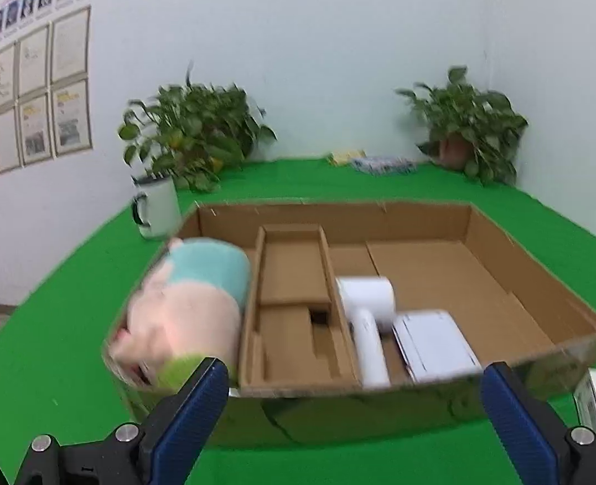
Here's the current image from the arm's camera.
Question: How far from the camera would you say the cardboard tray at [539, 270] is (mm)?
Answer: approximately 318 mm

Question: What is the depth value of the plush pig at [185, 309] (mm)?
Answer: approximately 235 mm

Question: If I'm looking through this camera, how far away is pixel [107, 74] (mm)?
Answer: approximately 1099 mm

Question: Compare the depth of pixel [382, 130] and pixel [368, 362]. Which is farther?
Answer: pixel [382, 130]

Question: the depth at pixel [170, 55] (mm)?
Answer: approximately 1080 mm

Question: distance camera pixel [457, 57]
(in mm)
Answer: approximately 1048 mm

